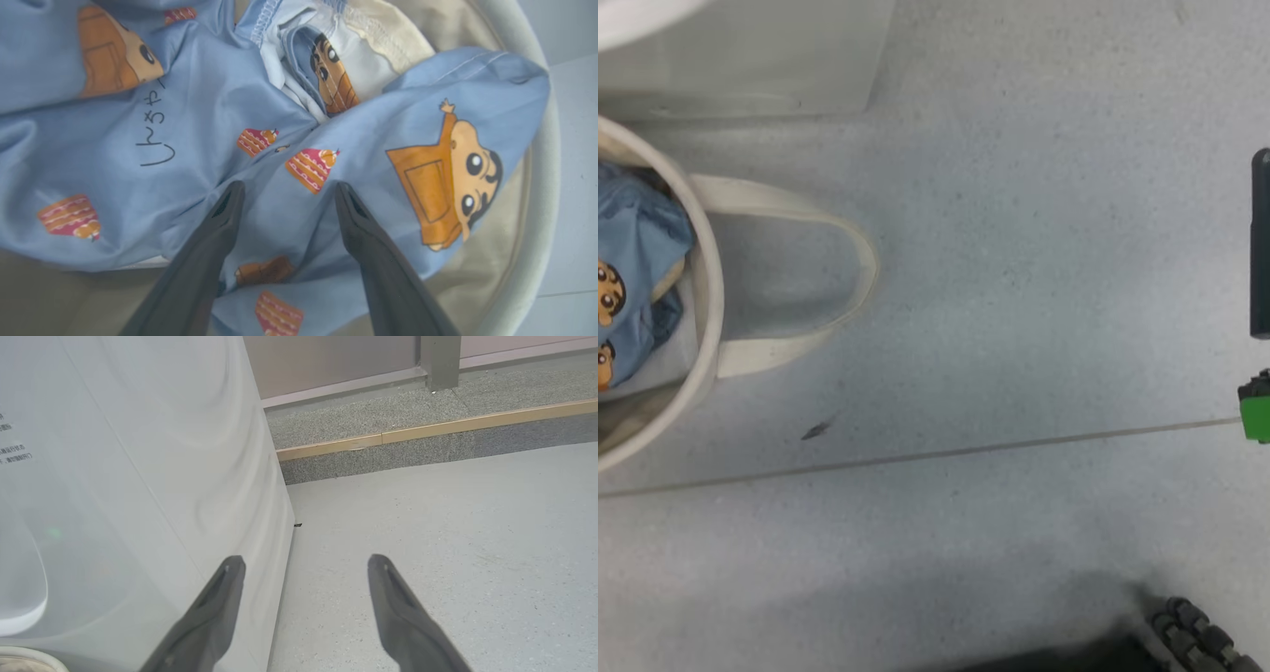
[request] Give me the depth of the big white front-loading washing machine seen at (156, 448). (Unit: mm)
[reply] Approx. 297 millimetres.
[request] So how far away from us is the grey stone step seen at (475, 420) in this picture, in mm?
[reply] Approx. 812 millimetres.
[request] What depth does the camera see the spot at pixel (342, 350) at, in mm?
[reply] Approx. 1106 millimetres.
[request] What is the true 3D distance from the spot at pixel (423, 469) to the spot at pixel (591, 392), in mm?
[reply] Approx. 460 millimetres.
[request] How far is the grey stone step seen at (475, 420) to the big white front-loading washing machine seen at (156, 448), in mm?
[reply] Approx. 802 millimetres.
[request] For this image, determine the depth of the spot at pixel (520, 469). (Unit: mm)
[reply] Approx. 778 millimetres.
[request] The spot at pixel (591, 392) and the spot at pixel (288, 651): which of them is farther from the lens?
[reply] The spot at pixel (591, 392).
